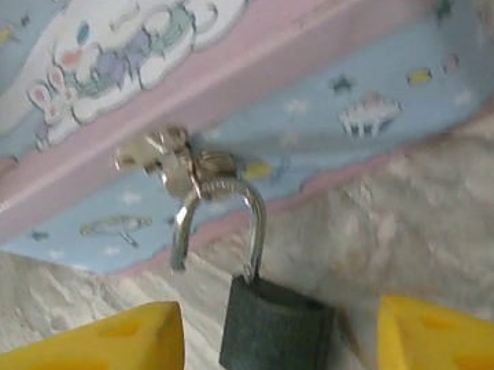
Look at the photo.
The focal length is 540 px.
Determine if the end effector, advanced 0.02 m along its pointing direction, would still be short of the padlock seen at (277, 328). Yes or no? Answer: yes
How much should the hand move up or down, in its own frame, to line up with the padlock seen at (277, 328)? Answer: down 0.042 m
